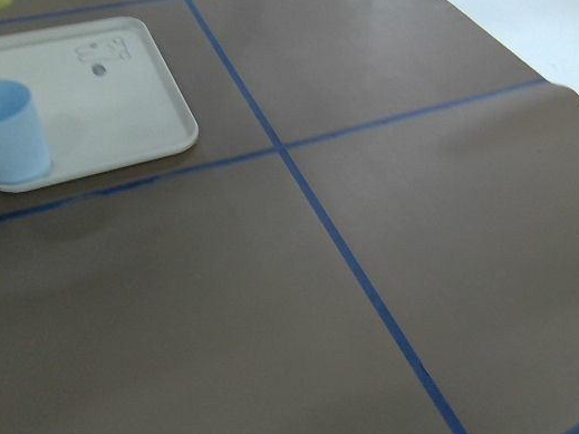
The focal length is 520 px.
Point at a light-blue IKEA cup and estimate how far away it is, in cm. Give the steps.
Position in the image: (13, 152)
Endpoints: (13, 82), (13, 183)
Size in the image = 183 - 82 = 101 px
Actual size ≈ 9.9 cm
Depth = focal length * actual size / size in the image = 520 * 9.9 / 101 = 51.0 cm
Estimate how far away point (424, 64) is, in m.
0.728
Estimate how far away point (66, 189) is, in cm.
53.0
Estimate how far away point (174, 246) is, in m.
0.490
